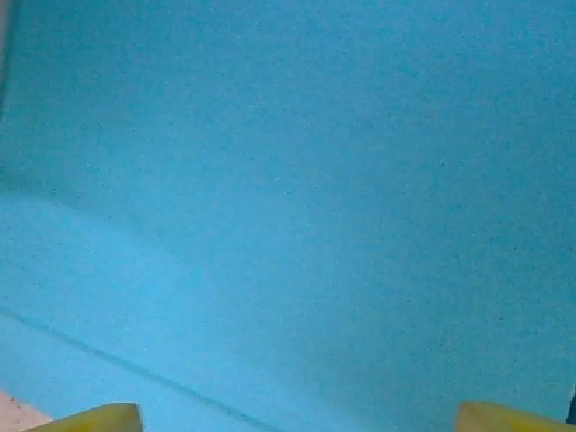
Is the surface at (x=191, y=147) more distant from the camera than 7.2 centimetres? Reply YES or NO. YES.
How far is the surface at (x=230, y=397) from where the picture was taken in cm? 15
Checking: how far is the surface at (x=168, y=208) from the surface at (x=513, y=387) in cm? 11
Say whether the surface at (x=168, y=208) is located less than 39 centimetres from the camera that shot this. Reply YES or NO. YES.
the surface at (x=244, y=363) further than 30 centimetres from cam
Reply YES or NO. NO.
